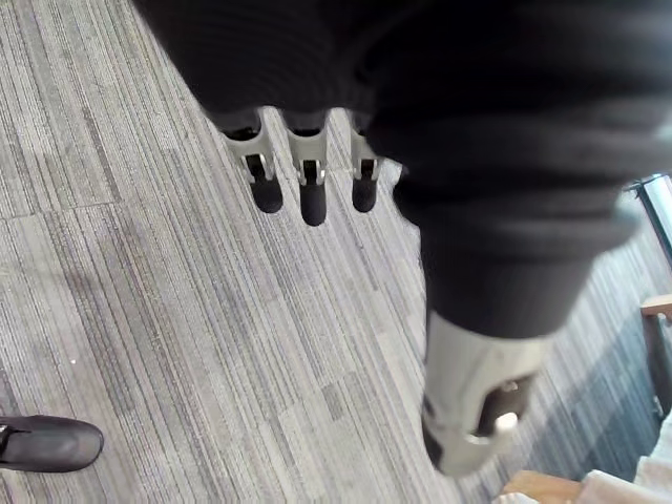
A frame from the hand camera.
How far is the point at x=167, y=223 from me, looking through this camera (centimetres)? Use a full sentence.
The depth of the point at x=167, y=223 is 58.2 centimetres.

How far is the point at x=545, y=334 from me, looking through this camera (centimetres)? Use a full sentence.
The depth of the point at x=545, y=334 is 6.2 centimetres.

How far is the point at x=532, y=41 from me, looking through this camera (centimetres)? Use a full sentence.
The depth of the point at x=532, y=41 is 4.1 centimetres.

